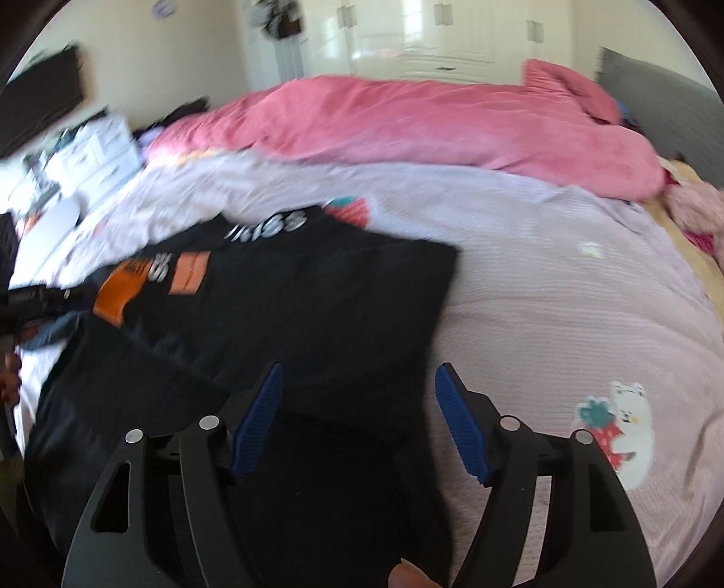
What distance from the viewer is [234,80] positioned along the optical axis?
2156 mm

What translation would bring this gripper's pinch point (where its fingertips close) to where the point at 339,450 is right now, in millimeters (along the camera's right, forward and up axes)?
(-12, 6, -47)

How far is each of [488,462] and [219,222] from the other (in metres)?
0.347

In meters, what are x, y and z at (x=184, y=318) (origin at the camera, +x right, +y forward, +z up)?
(-0.156, 0.212, -0.018)

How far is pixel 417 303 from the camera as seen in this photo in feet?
0.647

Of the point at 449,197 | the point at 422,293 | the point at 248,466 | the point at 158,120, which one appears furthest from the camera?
the point at 158,120

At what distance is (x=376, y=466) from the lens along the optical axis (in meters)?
0.128

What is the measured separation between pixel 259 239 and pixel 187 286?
0.091 metres

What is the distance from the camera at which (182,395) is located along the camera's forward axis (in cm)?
16.2

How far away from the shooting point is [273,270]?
0.788ft

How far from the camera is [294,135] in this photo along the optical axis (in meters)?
0.415

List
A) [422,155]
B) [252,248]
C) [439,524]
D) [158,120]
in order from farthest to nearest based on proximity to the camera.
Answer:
1. [158,120]
2. [422,155]
3. [252,248]
4. [439,524]

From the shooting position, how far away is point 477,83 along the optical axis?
1.693 metres

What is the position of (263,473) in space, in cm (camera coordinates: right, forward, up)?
(-5.4, 12.7, -9.9)

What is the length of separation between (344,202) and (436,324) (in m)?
0.188

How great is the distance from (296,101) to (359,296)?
441mm

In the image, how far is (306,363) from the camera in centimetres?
17.7

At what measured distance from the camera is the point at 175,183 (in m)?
0.442

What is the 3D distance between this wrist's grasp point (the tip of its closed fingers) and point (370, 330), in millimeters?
61

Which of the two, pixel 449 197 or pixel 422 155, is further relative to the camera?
pixel 422 155

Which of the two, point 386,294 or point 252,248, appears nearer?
point 386,294

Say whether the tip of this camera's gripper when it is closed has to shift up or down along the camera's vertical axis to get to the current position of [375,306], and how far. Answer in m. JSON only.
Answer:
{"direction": "up", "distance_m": 0.030}

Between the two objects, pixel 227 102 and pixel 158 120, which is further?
pixel 227 102

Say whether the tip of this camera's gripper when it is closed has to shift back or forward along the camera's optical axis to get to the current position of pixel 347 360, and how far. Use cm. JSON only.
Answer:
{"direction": "forward", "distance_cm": 4.6}

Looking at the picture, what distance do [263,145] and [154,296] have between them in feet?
1.229

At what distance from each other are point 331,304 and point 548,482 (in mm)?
197

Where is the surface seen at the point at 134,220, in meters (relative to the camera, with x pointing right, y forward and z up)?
(-0.418, 0.374, 0.143)
